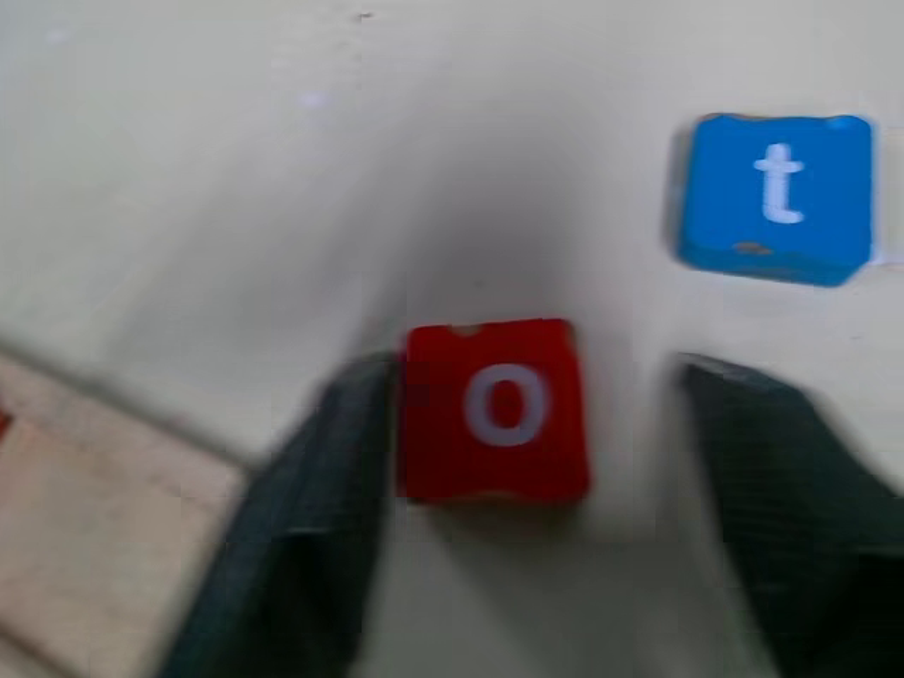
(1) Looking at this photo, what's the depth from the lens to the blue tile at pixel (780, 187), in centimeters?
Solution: 10.4
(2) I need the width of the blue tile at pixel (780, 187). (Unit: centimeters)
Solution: 3.2
